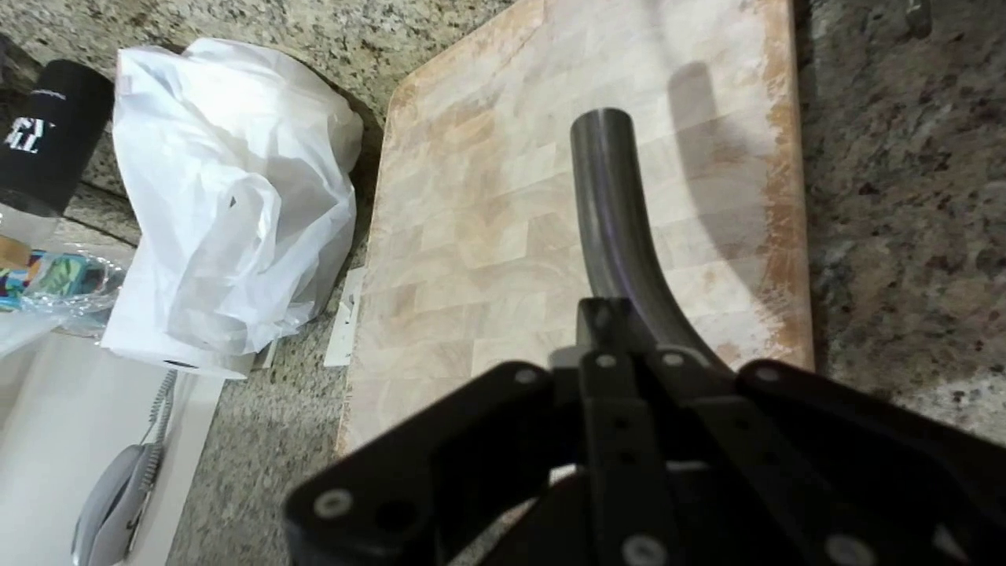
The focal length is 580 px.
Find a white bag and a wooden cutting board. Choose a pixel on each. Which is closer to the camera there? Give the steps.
White bag: pixel (236, 130), depth ≈ 54.6 cm
Wooden cutting board: pixel (476, 288), depth ≈ 39.6 cm
Comparison: 39.6 < 54.6
Answer: wooden cutting board
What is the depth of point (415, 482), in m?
0.091
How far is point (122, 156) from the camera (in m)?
0.545
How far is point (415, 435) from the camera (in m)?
0.102
